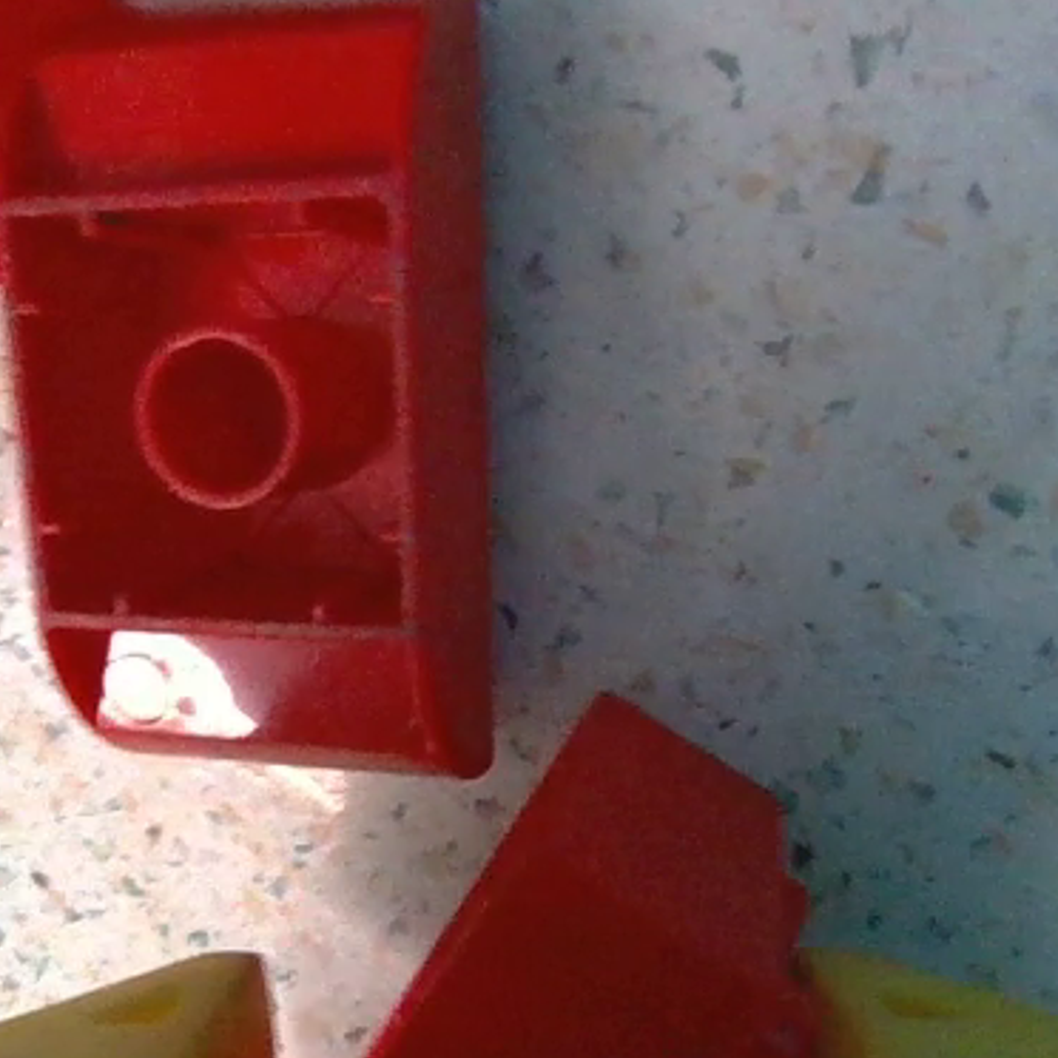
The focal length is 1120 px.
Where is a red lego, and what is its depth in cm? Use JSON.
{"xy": [248, 200], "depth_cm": 7.5}
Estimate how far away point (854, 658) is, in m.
0.094
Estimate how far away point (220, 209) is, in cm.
7.7
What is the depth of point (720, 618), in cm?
9.6
